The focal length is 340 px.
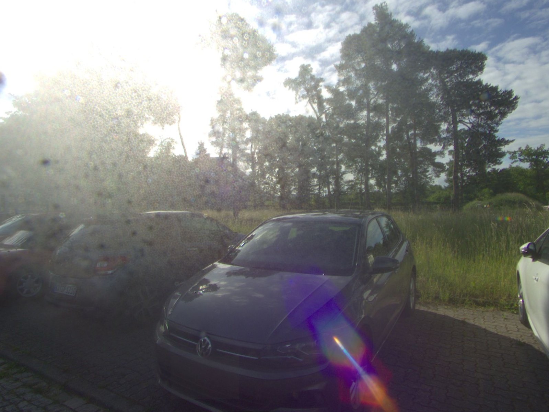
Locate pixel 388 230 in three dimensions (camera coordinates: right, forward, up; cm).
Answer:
(139, 423, -30)

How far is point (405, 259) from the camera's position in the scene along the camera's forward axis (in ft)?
13.3

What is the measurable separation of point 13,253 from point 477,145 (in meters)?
44.7

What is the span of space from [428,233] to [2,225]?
1089 cm

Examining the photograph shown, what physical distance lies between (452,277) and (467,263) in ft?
4.54

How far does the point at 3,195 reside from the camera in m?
60.1

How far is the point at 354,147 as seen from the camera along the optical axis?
181 ft

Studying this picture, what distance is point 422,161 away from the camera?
5165 cm

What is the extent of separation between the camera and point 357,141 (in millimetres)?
55939

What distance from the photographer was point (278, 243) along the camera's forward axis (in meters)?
4.53

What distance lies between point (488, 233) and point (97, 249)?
27.8 ft

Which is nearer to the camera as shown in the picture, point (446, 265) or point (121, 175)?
point (446, 265)

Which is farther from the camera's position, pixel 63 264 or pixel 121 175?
pixel 121 175

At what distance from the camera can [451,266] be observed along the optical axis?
21.0 ft

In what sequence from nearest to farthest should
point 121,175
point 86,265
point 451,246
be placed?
point 86,265 → point 451,246 → point 121,175

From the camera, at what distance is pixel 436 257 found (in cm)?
725

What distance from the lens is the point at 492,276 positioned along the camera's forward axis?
5662 millimetres

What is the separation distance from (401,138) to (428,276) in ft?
140

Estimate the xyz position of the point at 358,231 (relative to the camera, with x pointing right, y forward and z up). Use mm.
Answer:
(834, 3442, -253)

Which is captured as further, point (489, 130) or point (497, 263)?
point (489, 130)

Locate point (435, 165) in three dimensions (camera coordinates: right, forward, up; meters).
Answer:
(22.12, 48.18, 5.33)

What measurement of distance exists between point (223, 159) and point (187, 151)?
14.2 meters

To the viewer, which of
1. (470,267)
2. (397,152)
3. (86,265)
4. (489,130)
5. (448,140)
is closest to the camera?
(86,265)
